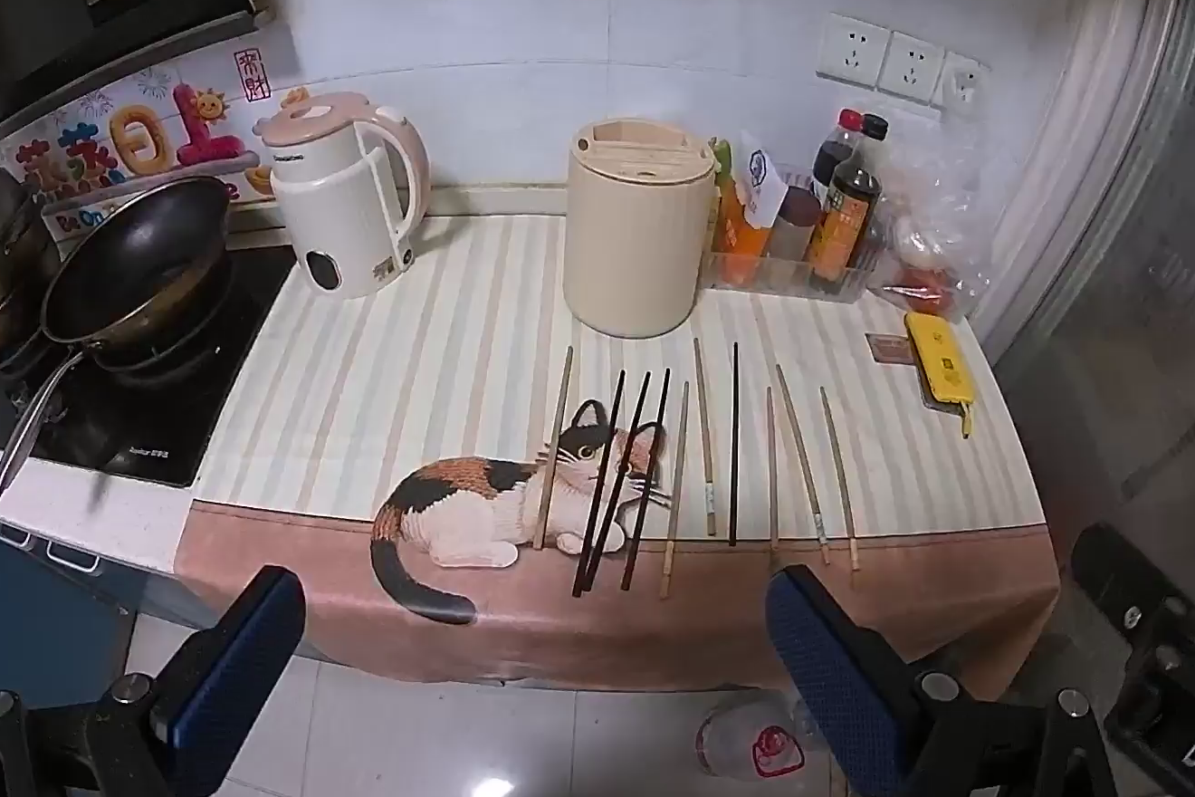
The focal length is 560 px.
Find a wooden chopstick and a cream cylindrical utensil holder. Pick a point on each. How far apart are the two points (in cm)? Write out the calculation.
Wooden chopstick: pixel (547, 492), depth ≈ 50.7 cm
Cream cylindrical utensil holder: pixel (643, 181), depth ≈ 45.3 cm
Gap in the image plane ≈ 28.8 cm
Depth gap = 50.7 − 45.3 = 5.4 cm
Straight-line distance = √(gap in the image plane² + depth gap²) = √(28.8² + 5.4²) = 29.3 cm
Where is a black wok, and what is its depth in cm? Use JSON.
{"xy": [129, 283], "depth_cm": 62.0}
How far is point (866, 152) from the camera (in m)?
0.510
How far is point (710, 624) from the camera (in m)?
0.433
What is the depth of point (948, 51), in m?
0.453
